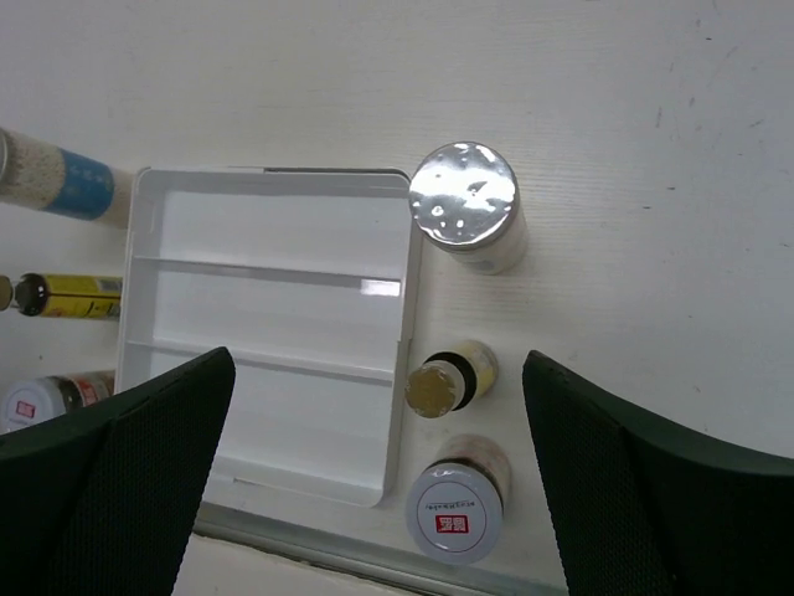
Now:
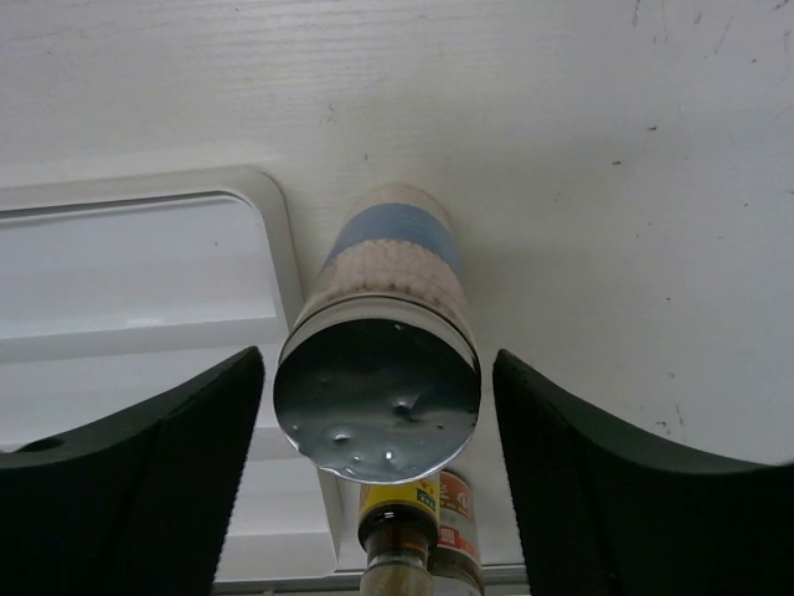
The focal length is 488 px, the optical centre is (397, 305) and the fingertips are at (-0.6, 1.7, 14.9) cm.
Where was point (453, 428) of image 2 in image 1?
[499, 209]
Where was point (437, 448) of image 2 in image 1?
[486, 221]
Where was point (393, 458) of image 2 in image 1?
[462, 227]
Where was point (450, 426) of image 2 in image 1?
[496, 206]
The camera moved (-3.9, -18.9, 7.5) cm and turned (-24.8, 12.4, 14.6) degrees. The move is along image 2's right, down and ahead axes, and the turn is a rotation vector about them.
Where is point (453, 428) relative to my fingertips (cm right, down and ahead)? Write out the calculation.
In image 1: (499, 209)
Lens distortion: small
With the camera's turn undone = (499, 209) rotated by (24.8, -12.4, -14.6) degrees = (338, -57)
Disparity in y = -57 − 428 = -485 px
Pixels from centre = -57 − 305 = -362 px
Depth = (focal length × move down − pixels from centre × move ahead) ÷ disparity = (488 × (-18.9) − (-362) × 7.5) ÷ (-485) = (-9223.2 − (-2715)) ÷ (-485) = -6508.2 ÷ (-485) = 13.4 cm
Right of the camera = (x − centre x) × depth ÷ focal length = (453 − 397) × 13.4 ÷ 488 = 1.5 cm
Down from the camera = (y − centre y) × depth ÷ focal length = (428 − 305) × 13.4 ÷ 488 = 3.4 cm
From the fingertips = (right, down, depth) − fingertips = (1.5, 3.4, 13.4) − (-0.6, 1.7, 14.9) = (2.1, 1.7, -1.5) cm
Is that point where the fingertips would close? maybe
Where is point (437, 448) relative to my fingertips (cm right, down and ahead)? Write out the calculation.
In image 1: (486, 221)
Lens distortion: small
With the camera's turn undone = (486, 221) rotated by (24.8, -12.4, -14.6) degrees = (327, -37)
Disparity in y = -37 − 448 = -485 px
Pixels from centre = -37 − 305 = -342 px
Depth = (focal length × move down − pixels from centre × move ahead) ÷ disparity = (488 × (-18.9) − (-342) × 7.5) ÷ (-485) = (-9223.2 − (-2565)) ÷ (-485) = -6658.2 ÷ (-485) = 13.7 cm
Right of the camera = (x − centre x) × depth ÷ focal length = (437 − 397) × 13.7 ÷ 488 = 1.1 cm
Down from the camera = (y − centre y) × depth ÷ focal length = (448 − 305) × 13.7 ÷ 488 = 4.0 cm
From the fingertips = (right, down, depth) − fingertips = (1.1, 4.0, 13.7) − (-0.6, 1.7, 14.9) = (1.7, 2.3, -1.2) cm
Is that point where the fingertips would close? maybe
